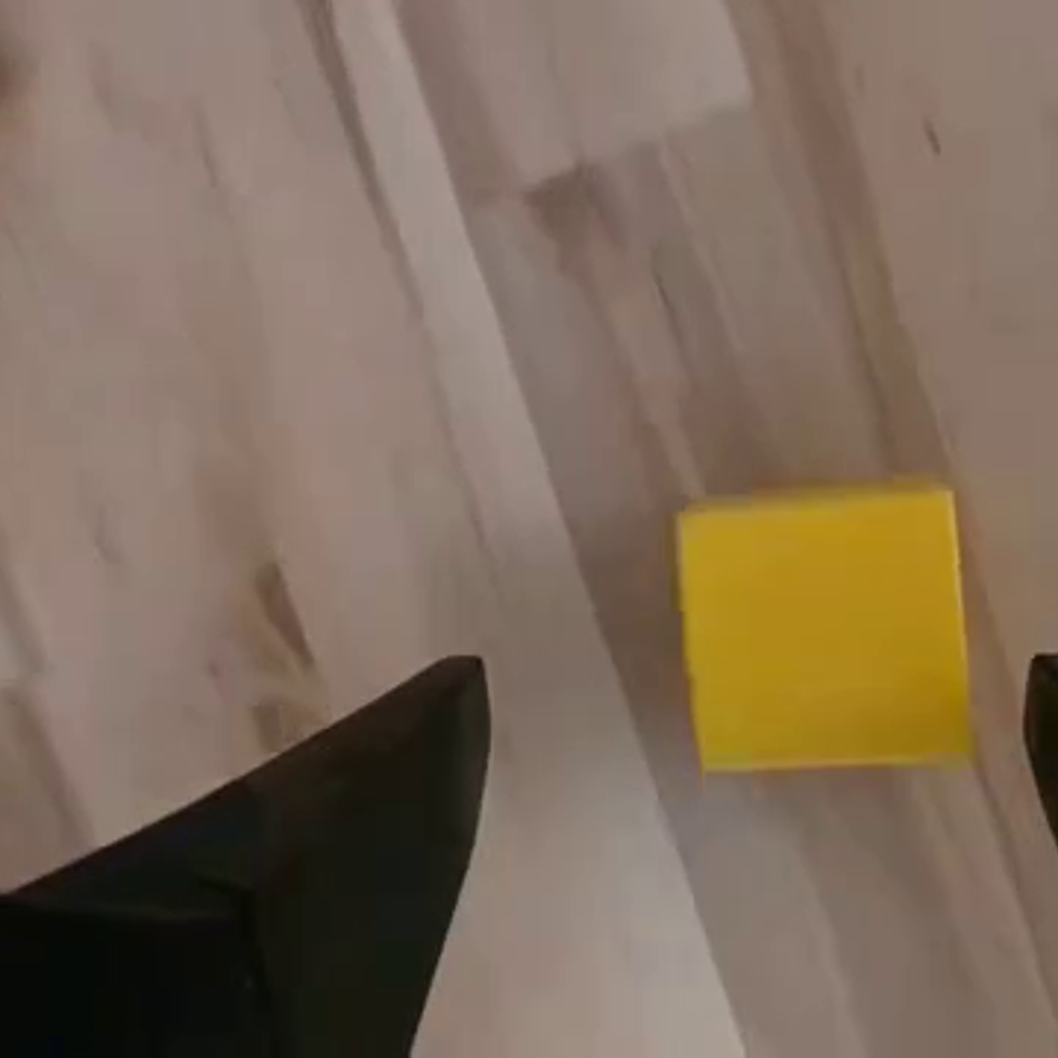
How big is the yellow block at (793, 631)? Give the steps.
True size ≈ 3.0 cm
Opposite edges: (684, 638), (963, 621)
Size in pixels = √((963 − 684)² + (638 − 621)²) = 280 px
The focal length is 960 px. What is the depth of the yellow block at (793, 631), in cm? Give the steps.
Distance from the camera = focal length × true size / size in pixels = 960 × 3.0 / 280 = 10.3 cm
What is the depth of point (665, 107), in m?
0.13
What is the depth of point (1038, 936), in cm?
13.2
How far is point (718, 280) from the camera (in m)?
0.13
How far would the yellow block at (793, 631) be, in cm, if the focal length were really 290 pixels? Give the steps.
Distance from the camera = focal length × true size / size in pixels = 290 × 3.0 / 280 = 3.1 cm
